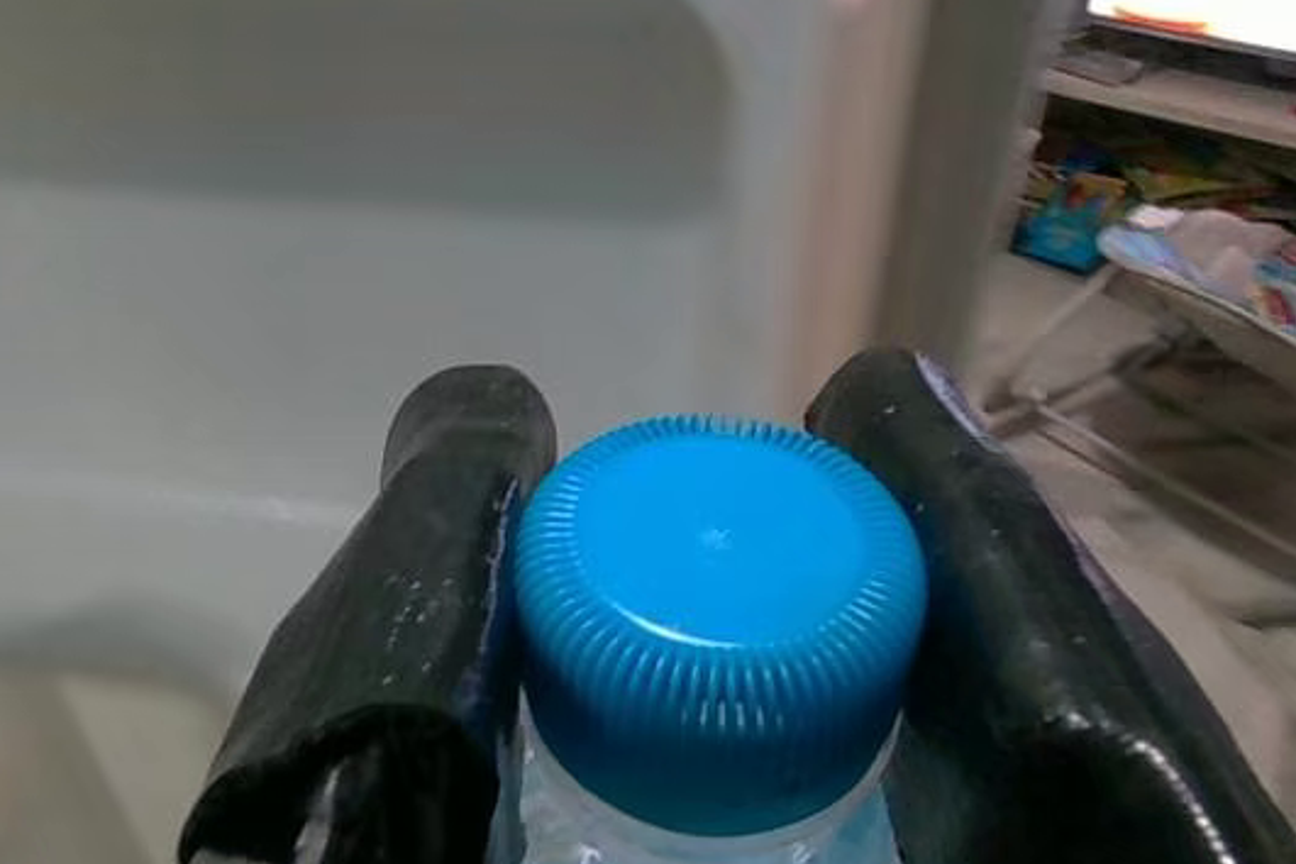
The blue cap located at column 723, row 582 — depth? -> 6.7 cm.
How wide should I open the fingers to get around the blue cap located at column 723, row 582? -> roughly 2.7 cm
